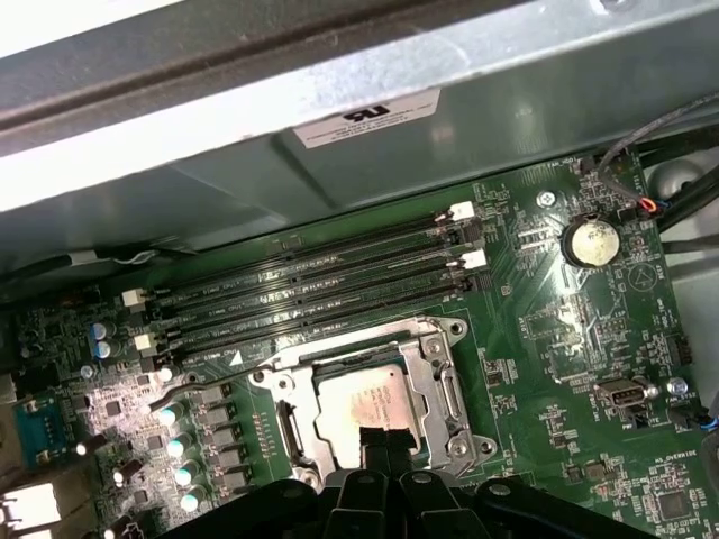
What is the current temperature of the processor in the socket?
It cannot be determined from the photograph.
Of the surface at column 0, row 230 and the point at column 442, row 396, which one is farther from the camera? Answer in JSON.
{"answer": "point at column 442, row 396"}
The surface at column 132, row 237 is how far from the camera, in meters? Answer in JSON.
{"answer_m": 0.165}
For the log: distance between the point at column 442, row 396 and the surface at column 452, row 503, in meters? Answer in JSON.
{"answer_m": 0.098}
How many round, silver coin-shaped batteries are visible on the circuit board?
One.
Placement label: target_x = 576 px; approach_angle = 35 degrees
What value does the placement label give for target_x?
The label gives target_x as 576 px.
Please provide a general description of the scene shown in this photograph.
The photograph shows the inside of a metal computer chassis containing a green circuit board with a processor socket, long dark slots and many small electronic components. A black gripper reaches in from the bottom edge of the image, in front of the processor. Several cables are visible along the sides of the chassis.
